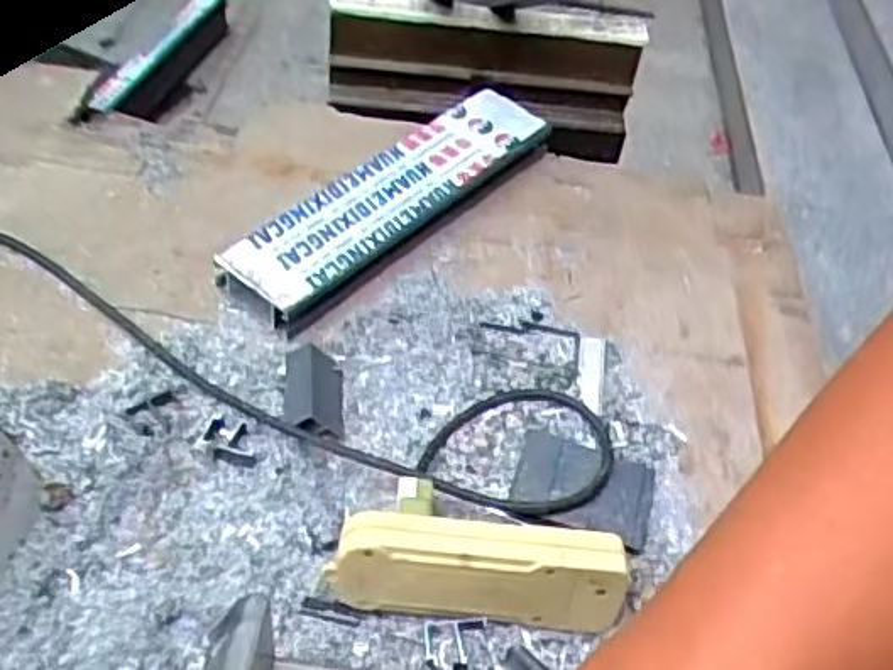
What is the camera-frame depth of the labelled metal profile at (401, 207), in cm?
78.9
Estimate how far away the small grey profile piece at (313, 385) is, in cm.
64.4
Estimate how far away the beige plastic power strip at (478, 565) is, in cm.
55.1
